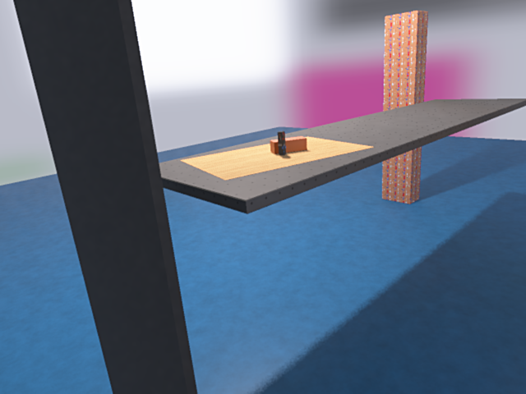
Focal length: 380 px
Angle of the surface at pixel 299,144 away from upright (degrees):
1
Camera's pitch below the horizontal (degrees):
18
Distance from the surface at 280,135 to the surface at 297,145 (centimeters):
8.0
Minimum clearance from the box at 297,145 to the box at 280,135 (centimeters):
0.9
